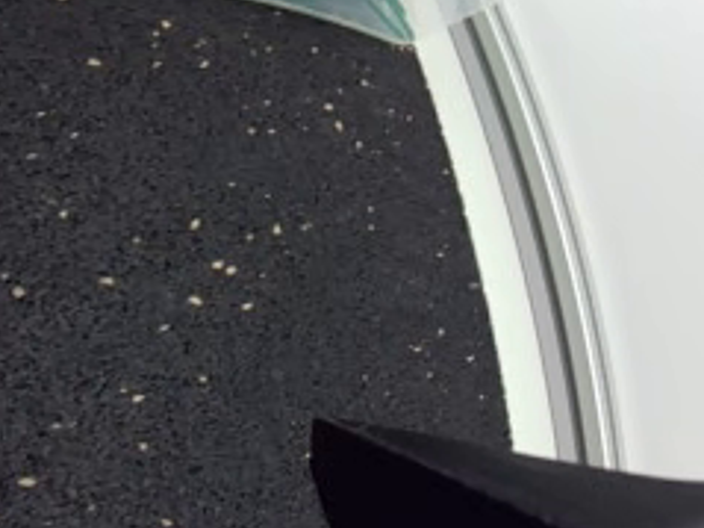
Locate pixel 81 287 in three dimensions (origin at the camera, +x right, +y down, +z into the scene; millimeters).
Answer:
(-96, 9, 224)

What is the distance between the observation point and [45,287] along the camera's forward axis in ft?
0.704

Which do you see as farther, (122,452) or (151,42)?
(151,42)

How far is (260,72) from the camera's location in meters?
0.323

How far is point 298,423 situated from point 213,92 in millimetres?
152

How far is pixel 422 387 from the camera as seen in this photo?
34.2 centimetres

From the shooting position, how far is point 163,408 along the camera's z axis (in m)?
0.235

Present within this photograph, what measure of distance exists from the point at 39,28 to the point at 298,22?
158 mm

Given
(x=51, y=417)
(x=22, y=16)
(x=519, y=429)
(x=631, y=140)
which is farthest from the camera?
(x=631, y=140)

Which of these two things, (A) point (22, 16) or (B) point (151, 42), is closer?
(A) point (22, 16)

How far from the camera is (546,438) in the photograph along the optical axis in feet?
1.466

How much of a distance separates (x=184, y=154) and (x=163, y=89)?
3.1 centimetres

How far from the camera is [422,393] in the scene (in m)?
0.342

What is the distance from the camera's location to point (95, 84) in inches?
9.92

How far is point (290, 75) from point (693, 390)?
0.350 m

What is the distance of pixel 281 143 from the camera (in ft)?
1.042

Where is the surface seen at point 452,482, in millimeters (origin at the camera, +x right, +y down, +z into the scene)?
(12, 23, 70)

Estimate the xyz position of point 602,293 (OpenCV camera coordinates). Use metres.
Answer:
(0.190, 0.022, 0.479)

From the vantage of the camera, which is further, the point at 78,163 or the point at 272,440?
the point at 272,440

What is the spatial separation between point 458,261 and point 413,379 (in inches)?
3.43

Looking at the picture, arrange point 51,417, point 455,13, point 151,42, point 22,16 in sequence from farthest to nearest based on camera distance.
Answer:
point 455,13, point 151,42, point 22,16, point 51,417

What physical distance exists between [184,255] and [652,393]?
1.198 ft

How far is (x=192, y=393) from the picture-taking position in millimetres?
246
